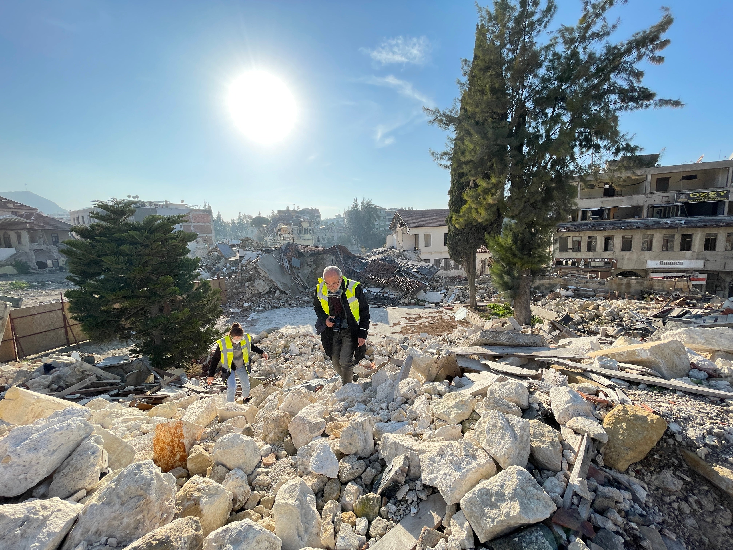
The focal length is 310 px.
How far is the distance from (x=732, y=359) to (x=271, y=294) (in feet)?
54.0

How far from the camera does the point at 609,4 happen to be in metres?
8.00

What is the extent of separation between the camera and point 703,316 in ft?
27.0

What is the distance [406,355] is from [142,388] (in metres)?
5.12

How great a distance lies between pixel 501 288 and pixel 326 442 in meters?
9.09

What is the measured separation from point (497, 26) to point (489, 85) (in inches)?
67.6

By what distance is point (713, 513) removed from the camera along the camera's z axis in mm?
2059

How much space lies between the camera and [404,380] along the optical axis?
135 inches

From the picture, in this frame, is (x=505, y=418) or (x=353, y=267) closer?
(x=505, y=418)

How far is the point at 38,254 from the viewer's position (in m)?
29.7

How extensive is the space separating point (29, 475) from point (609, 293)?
670 inches

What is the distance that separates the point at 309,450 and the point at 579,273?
22.4 meters

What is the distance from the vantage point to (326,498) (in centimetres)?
220

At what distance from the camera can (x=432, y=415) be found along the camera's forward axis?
2807 mm

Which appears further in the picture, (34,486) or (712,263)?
(712,263)

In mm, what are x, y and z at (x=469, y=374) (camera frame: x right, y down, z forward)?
(1224, 1174, 3660)

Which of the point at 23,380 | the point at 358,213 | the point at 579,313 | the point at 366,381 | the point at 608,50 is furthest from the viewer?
the point at 358,213

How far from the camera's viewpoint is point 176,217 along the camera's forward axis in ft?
26.1

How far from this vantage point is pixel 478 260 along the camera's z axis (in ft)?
84.0

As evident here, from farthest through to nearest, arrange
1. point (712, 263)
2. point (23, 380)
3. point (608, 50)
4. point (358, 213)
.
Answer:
1. point (358, 213)
2. point (712, 263)
3. point (608, 50)
4. point (23, 380)

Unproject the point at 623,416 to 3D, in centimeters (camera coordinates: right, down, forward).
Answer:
(191, 105, 229)

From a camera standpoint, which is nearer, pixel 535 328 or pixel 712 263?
pixel 535 328

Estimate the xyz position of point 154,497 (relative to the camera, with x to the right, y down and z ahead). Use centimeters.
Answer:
(-118, 124, 173)
